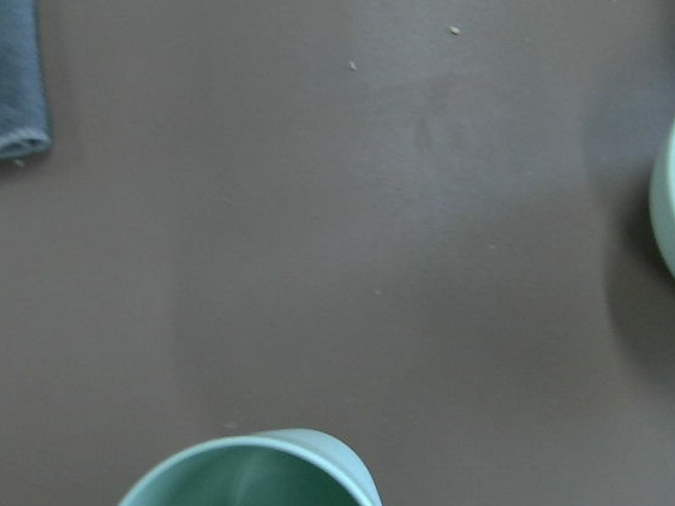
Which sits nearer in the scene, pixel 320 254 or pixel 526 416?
pixel 526 416

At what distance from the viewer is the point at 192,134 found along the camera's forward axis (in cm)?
29.2

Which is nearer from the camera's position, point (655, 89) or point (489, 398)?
point (489, 398)

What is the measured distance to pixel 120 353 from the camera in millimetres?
267

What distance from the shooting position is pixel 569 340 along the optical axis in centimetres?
25.4

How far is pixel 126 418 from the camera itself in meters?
0.260

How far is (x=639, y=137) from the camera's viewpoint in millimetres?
275

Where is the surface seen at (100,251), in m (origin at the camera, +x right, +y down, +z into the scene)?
(-0.119, -0.001, 0.280)

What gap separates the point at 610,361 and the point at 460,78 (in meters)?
0.157

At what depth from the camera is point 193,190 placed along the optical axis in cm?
28.4

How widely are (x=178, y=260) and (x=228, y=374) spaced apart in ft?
0.204

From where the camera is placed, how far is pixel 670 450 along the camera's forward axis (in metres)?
0.240

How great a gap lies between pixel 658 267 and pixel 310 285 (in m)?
0.164

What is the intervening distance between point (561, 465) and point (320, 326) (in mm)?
123

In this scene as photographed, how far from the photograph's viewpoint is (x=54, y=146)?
0.294 metres

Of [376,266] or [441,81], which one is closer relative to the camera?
[376,266]

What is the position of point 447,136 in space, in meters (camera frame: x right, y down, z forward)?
(0.056, -0.059, 0.282)

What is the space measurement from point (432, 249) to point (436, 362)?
2.12 inches

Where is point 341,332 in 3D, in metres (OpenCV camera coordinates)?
(0.002, 0.037, 0.262)

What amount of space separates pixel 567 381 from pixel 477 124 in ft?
0.432

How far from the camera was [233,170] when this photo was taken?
285 mm
